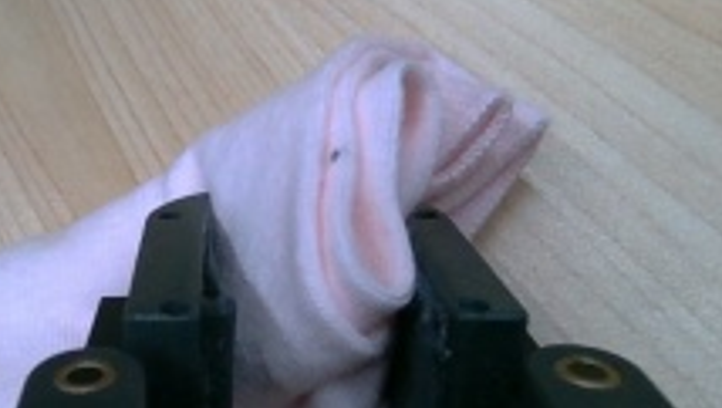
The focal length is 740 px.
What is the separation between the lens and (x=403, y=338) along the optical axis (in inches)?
3.27

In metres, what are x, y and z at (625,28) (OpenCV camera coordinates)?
(0.045, -0.031, 0.138)

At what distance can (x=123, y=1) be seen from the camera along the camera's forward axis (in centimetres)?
15.4

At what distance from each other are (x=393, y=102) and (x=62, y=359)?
0.166ft

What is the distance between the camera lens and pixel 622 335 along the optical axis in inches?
4.54

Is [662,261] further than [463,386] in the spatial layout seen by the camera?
Yes

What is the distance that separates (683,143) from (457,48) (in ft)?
0.132

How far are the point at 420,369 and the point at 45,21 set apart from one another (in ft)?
0.402

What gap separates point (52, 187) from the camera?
0.136m

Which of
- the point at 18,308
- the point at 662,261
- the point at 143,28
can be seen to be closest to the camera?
the point at 18,308

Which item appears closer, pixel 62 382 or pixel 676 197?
pixel 62 382

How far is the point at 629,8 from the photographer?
0.459 ft

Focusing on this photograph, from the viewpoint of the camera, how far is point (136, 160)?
0.447 ft

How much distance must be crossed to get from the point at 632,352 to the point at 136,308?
7.7 cm

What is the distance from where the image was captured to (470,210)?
0.111 m

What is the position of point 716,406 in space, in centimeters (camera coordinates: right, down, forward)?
(4.8, 2.8, 11.0)

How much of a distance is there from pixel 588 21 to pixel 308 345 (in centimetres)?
8.7

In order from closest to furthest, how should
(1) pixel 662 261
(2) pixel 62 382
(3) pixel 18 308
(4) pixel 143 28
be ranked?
(2) pixel 62 382
(3) pixel 18 308
(1) pixel 662 261
(4) pixel 143 28

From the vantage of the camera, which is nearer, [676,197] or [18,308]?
[18,308]

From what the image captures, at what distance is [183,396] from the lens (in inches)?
2.66

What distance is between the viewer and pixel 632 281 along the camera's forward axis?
119mm

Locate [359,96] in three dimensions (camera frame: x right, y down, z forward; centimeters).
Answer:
(-0.1, -1.4, 9.3)

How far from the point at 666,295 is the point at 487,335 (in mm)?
57
